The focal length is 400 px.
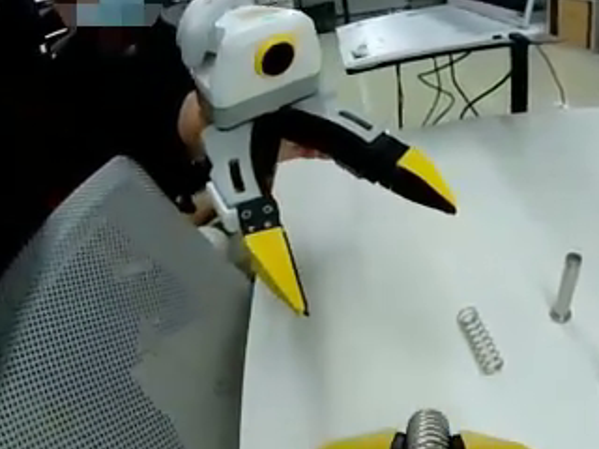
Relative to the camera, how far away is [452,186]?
1.369 feet

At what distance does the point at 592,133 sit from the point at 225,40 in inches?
20.27

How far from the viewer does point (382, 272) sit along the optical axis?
0.338m

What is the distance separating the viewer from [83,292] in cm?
24.0

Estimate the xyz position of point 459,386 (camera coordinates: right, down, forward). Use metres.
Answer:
(0.099, 0.105, 0.226)

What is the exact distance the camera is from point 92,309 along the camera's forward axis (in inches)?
9.43

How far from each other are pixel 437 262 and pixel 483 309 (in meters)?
0.067

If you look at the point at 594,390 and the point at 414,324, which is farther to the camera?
the point at 414,324

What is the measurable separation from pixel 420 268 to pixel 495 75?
3.110 m

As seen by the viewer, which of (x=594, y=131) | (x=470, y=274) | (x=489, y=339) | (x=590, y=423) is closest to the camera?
(x=590, y=423)

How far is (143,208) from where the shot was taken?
309mm

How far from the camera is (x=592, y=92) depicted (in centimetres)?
236.3

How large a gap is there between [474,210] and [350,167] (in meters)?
0.181

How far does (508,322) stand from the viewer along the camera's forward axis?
25.2 centimetres

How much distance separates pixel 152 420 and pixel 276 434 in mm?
86

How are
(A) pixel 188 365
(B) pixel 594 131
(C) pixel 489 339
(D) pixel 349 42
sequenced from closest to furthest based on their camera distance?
(C) pixel 489 339 < (A) pixel 188 365 < (B) pixel 594 131 < (D) pixel 349 42

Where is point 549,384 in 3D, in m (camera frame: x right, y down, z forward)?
(0.155, 0.103, 0.201)

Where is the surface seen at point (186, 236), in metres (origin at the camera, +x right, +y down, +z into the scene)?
(-0.101, 0.009, 0.340)

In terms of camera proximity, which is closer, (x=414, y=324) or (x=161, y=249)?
(x=414, y=324)

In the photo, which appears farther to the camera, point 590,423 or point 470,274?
point 470,274

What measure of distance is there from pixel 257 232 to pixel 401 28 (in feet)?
1.647

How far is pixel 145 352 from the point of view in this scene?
0.838 ft

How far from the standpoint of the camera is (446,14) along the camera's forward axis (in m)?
0.599
